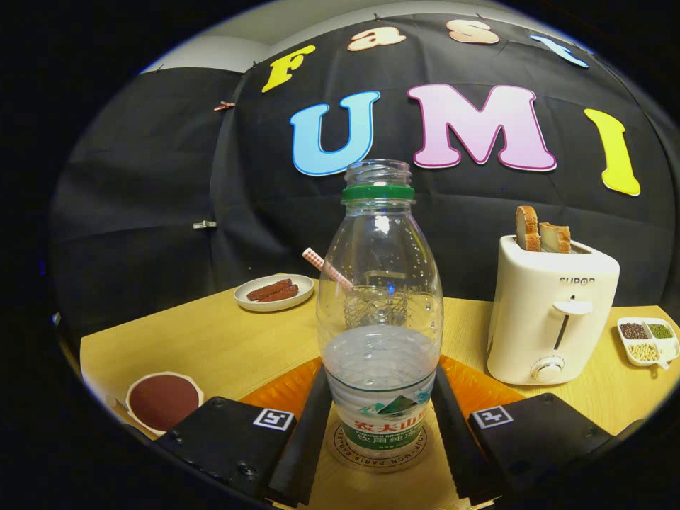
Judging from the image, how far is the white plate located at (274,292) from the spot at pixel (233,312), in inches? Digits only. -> 4.6
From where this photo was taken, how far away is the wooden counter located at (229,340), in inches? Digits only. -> 14.0
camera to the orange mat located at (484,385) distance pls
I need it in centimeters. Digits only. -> 8.1
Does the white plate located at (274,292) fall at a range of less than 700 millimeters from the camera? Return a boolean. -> true
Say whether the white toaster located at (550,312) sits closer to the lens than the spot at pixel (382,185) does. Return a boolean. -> false
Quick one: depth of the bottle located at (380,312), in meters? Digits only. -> 0.089
